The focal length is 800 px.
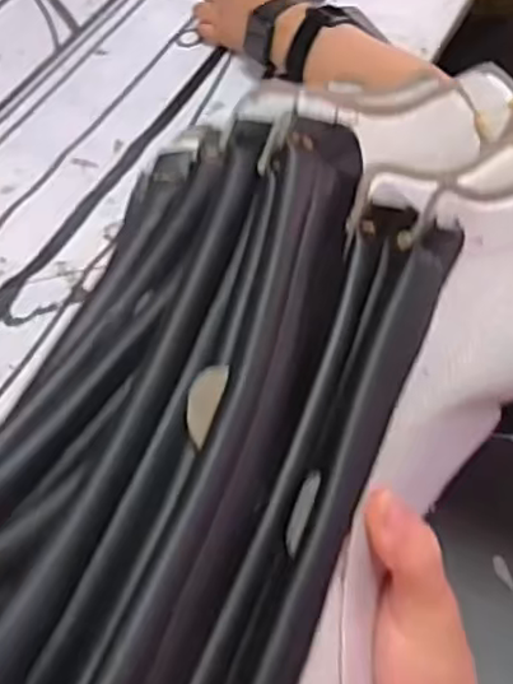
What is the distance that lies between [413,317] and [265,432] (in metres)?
0.072

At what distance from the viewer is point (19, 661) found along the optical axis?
0.790 ft

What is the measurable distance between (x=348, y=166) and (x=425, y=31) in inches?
19.22

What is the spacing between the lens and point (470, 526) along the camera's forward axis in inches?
64.09

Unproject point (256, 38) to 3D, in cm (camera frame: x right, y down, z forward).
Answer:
(0.0, -27.0, 68.0)

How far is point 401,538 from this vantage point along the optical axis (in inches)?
13.25

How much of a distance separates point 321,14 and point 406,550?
47.7 centimetres

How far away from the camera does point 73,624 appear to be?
25.3 centimetres

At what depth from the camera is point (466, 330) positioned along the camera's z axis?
0.336 m

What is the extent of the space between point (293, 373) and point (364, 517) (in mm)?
76

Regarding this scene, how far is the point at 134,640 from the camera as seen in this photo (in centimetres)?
23.2

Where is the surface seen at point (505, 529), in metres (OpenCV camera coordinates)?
(0.476, 0.338, 1.607)

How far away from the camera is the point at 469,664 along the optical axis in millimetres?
376

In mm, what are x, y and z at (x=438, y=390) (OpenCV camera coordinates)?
(75, 18, 335)

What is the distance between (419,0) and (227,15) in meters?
0.198

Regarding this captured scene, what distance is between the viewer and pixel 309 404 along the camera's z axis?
28.5cm

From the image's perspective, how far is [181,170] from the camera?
0.371 metres
